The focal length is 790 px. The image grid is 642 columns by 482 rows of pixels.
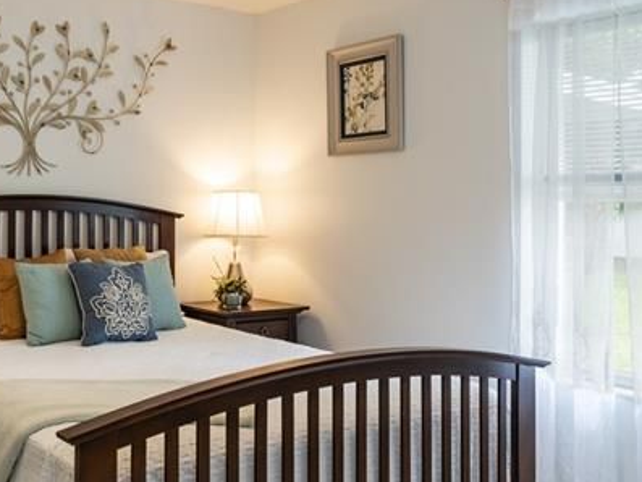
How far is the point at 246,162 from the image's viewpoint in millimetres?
4968

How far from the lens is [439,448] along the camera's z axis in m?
2.72

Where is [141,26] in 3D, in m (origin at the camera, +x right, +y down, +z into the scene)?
(-1.03, -1.23, 4.38)

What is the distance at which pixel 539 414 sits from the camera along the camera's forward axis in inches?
144

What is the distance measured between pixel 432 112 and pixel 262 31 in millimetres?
1459

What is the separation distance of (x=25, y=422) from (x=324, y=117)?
2.86 metres

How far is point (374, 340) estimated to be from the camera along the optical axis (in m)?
4.34

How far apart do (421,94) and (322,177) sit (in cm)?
80

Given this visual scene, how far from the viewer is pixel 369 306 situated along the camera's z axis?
434cm

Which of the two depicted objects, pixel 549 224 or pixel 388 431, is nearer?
pixel 388 431

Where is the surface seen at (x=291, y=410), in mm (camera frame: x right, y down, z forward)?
(-93, 456, 2237)

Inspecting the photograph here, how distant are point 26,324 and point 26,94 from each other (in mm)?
1297

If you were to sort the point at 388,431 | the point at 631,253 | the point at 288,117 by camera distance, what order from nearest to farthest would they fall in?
the point at 388,431
the point at 631,253
the point at 288,117

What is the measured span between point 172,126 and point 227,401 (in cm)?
277

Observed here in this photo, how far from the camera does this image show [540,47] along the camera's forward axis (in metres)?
3.52

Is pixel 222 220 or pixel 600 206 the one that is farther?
pixel 222 220

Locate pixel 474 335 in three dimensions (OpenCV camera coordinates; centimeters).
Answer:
(66, 42, 389)

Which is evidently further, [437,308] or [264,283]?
[264,283]

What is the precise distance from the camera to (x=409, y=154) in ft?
13.5

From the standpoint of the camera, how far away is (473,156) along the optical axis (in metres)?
3.85

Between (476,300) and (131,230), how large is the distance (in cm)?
181

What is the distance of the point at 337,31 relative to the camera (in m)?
4.46

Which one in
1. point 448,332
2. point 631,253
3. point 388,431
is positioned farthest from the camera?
point 448,332
